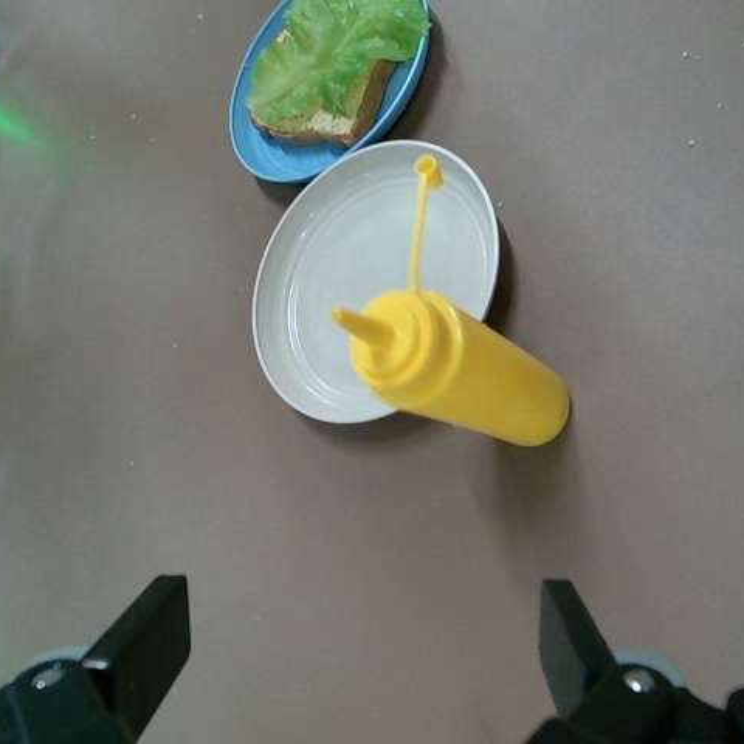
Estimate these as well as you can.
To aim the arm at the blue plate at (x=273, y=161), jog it 4.0 in left and 7.8 in up.
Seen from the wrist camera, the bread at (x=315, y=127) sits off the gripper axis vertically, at 8.5 in up.
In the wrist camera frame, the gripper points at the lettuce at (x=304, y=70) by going up.
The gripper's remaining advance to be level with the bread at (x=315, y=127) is 13.2 in.
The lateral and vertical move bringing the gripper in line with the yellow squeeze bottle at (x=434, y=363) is 0.8 in right and 2.2 in up.
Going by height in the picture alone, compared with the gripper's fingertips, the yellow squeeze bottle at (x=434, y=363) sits higher.
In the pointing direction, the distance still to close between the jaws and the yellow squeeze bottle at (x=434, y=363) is 2.4 in.
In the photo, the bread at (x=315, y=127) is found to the left of the gripper.
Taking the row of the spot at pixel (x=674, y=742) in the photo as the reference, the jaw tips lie above it.
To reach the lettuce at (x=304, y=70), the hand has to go left.
